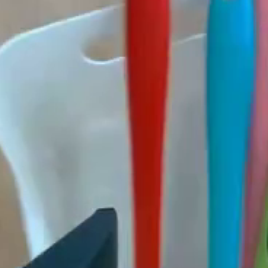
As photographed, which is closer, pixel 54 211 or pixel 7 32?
pixel 54 211

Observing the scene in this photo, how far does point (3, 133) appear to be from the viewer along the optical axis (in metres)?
0.184

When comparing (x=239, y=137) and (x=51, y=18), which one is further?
(x=51, y=18)

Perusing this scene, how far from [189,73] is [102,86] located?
0.155 ft

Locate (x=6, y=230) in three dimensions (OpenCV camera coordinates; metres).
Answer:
(-0.064, 0.049, 0.239)

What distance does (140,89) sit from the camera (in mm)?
171

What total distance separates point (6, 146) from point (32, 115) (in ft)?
0.077

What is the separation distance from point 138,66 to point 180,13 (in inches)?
1.04

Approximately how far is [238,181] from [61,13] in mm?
161

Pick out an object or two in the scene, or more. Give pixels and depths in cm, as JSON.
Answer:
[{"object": "red spatula", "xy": [147, 112], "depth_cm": 17.2}, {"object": "blue spatula", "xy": [226, 156], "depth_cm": 16.9}, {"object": "white rectangular plastic bin", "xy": [7, 112], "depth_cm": 18.7}]

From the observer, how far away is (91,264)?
7.7cm

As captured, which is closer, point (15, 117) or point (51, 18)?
point (15, 117)

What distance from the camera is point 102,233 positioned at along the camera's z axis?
8.9cm

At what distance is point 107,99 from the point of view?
0.222 metres

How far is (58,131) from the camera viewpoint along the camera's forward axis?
0.229 metres

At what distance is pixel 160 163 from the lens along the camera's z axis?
0.176 metres

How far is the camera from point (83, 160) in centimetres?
24.0

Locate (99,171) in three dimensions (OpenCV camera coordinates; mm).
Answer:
(-17, 19, 237)
